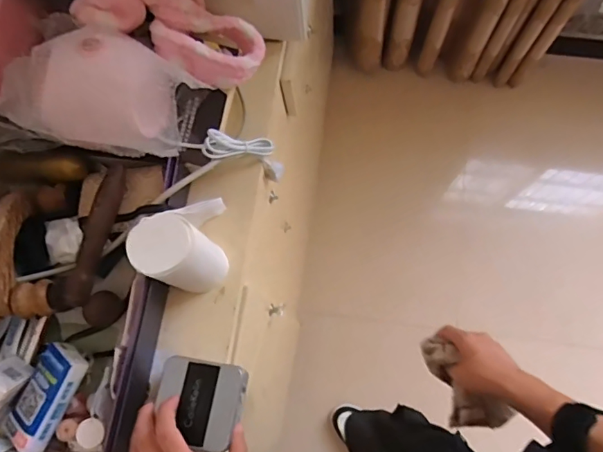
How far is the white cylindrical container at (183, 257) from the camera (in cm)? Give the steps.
Edge pixels: (129, 233), (228, 272)
Physical span ~ 11.4 cm
Apparent span = sqrt((228 - 129)**2 + (272 - 233)**2) = 106 px
Focal length ~ 470 px
Depth = focal length * physical span / apparent span = 470 * 11.4 / 106 = 50.5 cm
